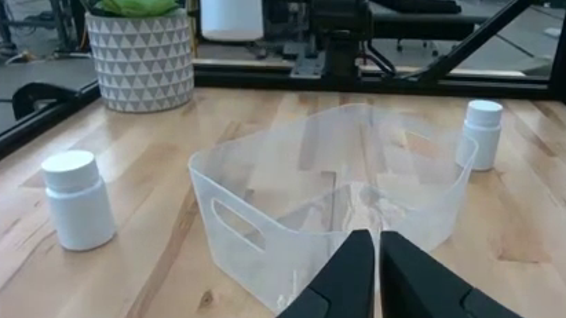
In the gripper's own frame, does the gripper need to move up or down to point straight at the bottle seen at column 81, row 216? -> Down.
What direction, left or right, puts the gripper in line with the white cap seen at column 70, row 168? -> Left.
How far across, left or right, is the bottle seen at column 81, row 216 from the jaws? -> Left by 206 mm.
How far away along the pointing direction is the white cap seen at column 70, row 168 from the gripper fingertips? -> 210 mm.
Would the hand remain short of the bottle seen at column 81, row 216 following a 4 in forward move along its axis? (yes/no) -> Yes.
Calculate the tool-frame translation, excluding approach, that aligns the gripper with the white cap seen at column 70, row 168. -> Left by 205 mm / down by 53 mm.
